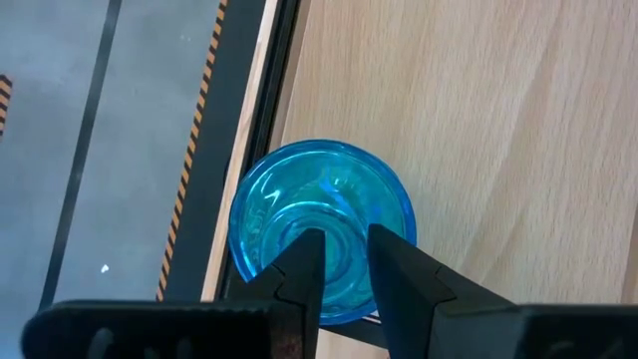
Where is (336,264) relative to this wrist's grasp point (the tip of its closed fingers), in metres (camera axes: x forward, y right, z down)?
(-0.003, -0.005, 0.008)

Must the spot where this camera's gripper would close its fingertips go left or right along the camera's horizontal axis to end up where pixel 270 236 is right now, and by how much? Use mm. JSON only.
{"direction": "left", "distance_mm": 27}

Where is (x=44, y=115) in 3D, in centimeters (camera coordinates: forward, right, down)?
(156.8, -135.9, -32.9)

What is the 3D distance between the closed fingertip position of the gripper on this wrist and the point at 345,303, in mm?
21

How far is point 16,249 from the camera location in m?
1.546

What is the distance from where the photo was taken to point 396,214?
112 mm

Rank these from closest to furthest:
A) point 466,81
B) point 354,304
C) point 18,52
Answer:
point 354,304
point 466,81
point 18,52

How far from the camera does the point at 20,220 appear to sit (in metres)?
1.554

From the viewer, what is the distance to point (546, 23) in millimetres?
176

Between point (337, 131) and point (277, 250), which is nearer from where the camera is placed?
point (277, 250)

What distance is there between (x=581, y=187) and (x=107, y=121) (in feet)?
5.734

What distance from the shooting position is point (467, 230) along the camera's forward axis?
0.584 feet

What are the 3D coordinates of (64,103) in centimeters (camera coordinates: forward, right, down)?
(154.5, -124.2, -38.2)

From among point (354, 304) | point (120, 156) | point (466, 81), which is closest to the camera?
point (354, 304)

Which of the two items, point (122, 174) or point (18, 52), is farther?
point (18, 52)

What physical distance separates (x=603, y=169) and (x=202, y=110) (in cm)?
139.3

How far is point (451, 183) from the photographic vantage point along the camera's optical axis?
0.182m

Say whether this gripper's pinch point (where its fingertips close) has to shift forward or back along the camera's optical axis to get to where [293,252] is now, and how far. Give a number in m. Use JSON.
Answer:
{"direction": "back", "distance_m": 0.029}

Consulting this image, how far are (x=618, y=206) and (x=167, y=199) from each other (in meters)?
1.450

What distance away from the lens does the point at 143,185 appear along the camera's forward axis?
4.605 feet

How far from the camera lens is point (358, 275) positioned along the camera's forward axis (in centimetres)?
10.8

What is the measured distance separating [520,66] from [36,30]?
2.238 m

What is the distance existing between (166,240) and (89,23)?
113.7 cm

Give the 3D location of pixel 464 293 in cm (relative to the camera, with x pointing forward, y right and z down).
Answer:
(6.1, 2.7, 2.1)

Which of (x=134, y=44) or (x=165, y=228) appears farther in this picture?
(x=134, y=44)

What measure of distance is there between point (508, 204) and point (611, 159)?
0.179 feet

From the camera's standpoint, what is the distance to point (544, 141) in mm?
172
